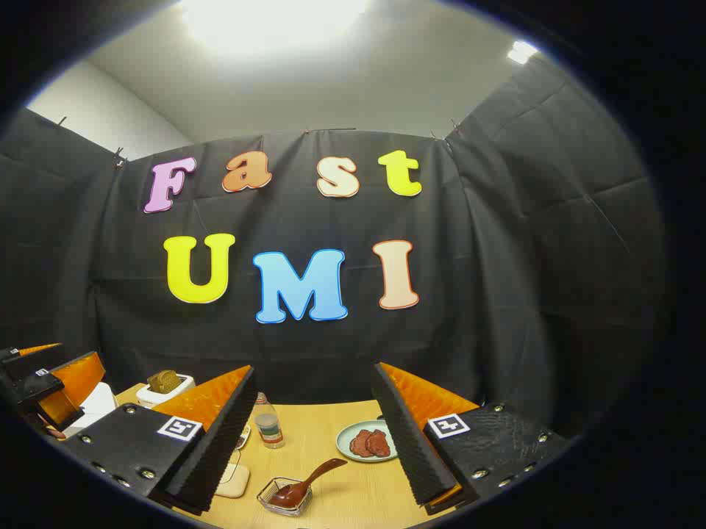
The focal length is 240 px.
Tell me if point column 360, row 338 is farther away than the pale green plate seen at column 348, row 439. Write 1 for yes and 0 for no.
1
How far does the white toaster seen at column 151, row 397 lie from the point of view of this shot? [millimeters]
358mm
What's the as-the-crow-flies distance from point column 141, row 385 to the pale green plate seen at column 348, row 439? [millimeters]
963mm
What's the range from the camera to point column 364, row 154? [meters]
1.050m
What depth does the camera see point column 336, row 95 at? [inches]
64.3in
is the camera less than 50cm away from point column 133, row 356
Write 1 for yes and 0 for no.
0
